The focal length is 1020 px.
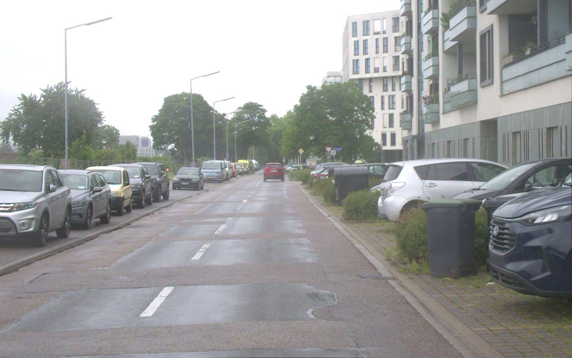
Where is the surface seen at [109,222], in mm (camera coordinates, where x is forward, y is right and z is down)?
(29525, -5059, 1355)

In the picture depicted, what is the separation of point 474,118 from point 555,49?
14472mm

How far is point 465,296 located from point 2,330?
5418mm

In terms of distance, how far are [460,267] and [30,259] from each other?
9.36m

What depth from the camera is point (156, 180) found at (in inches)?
1521

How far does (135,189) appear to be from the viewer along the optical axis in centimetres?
3312

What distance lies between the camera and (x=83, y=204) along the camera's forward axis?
25.5 m

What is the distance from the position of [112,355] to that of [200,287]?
457 cm

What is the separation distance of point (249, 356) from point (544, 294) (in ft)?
10.2

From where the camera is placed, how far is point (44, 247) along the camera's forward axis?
66.1 feet

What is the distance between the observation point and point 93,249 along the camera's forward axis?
67.7 feet

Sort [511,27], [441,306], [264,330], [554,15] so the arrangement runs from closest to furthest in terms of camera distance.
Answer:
1. [264,330]
2. [441,306]
3. [554,15]
4. [511,27]

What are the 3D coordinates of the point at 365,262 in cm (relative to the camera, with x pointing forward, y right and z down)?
(1677, 133, 142)

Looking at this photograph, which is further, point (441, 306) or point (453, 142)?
point (453, 142)

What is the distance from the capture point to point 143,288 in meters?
13.2

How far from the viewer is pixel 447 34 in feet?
199

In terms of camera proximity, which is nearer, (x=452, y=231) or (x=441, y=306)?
(x=441, y=306)

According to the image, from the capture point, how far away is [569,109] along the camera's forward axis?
35.1 meters

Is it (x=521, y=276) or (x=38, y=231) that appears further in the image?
(x=38, y=231)

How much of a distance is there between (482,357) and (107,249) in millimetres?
13113

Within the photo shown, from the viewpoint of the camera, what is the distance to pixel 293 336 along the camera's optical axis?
29.8ft

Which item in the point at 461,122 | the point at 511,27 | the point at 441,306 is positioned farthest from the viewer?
the point at 461,122

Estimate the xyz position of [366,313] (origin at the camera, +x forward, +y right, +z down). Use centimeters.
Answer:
(1074, 87, 144)
